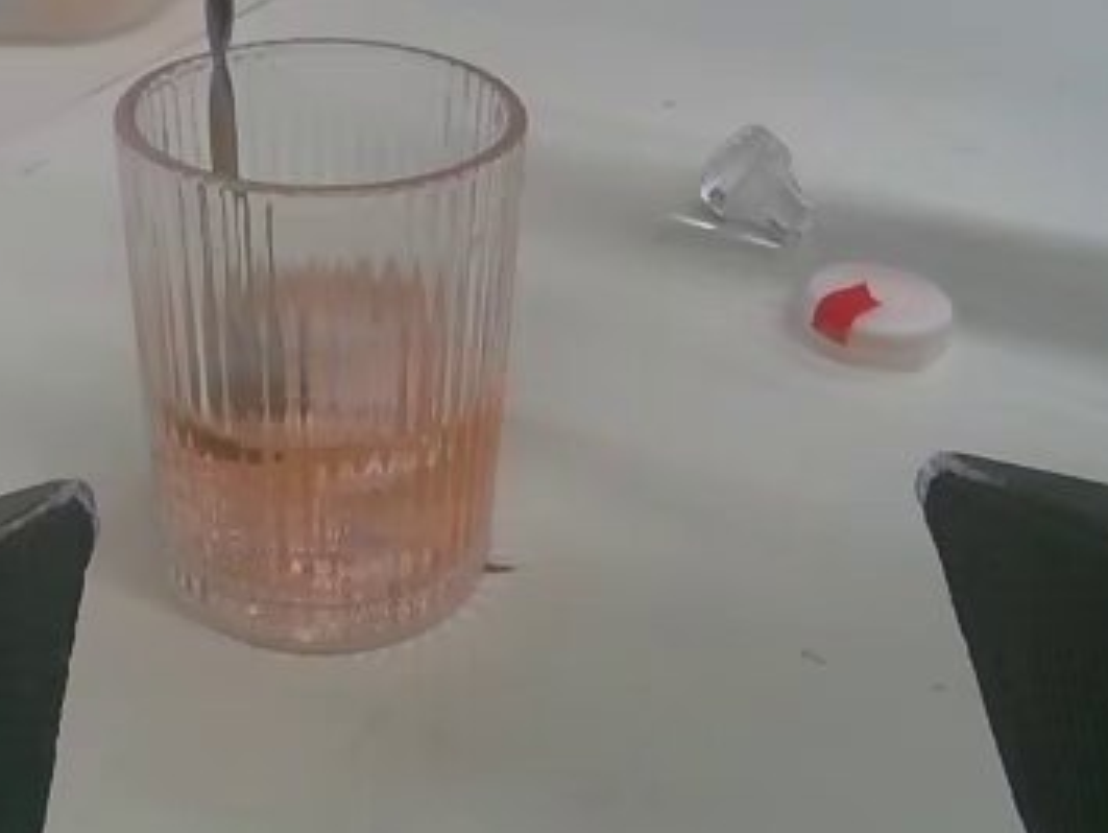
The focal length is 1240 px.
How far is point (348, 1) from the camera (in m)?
0.571
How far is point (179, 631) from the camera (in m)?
0.240
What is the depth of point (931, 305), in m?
0.331
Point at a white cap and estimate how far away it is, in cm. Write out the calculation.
Location: (884, 317)
Edges: (803, 301), (951, 330)
Size in pixels = √((951 − 803)² + (330 − 301)²) = 151 px
Real size ≈ 3.8 cm
Depth = focal length × real size ÷ size in pixels = 1240 × 3.8 ÷ 151 = 31.2 cm
